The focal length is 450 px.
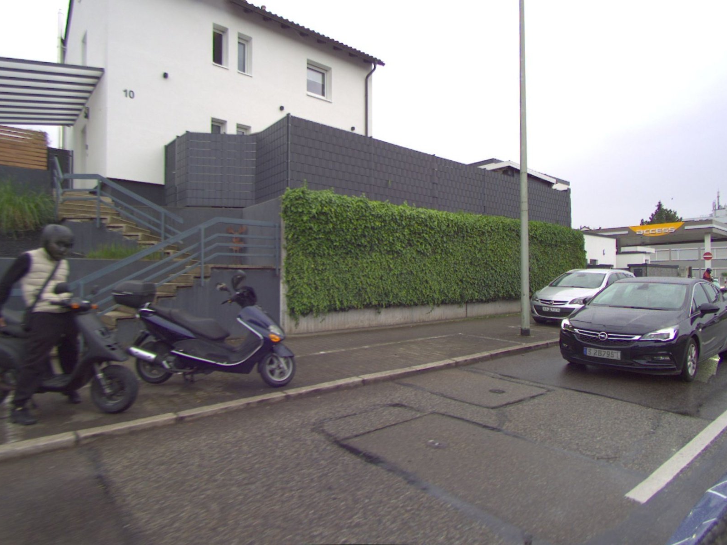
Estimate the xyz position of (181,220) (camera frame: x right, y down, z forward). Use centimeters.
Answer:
(-439, -122, 1087)

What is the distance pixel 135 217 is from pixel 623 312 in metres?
10.3

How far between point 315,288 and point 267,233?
1659mm

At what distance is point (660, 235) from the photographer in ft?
131

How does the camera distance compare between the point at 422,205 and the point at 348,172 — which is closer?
the point at 348,172

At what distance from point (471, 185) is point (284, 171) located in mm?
6744

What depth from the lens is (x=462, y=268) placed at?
12.9 metres

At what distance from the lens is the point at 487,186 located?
49.1 ft

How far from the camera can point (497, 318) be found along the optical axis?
13308 millimetres

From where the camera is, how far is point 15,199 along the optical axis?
957 cm

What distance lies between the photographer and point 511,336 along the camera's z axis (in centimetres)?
966

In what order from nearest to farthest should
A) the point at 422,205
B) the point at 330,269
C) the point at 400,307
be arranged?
1. the point at 330,269
2. the point at 400,307
3. the point at 422,205

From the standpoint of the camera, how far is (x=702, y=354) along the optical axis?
6714 millimetres

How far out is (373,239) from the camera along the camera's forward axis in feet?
35.1

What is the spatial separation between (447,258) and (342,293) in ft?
12.1

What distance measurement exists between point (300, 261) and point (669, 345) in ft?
21.5

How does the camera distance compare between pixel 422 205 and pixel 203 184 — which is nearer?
pixel 203 184

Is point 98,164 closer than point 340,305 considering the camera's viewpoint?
No

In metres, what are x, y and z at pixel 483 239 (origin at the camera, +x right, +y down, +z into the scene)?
(3.61, -0.95, 13.63)

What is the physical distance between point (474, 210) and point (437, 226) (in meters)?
2.53

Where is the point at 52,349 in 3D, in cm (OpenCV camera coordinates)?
(-295, 70, 427)

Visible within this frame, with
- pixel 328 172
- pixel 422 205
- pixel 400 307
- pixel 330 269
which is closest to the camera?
pixel 330 269

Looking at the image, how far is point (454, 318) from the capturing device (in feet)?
41.8
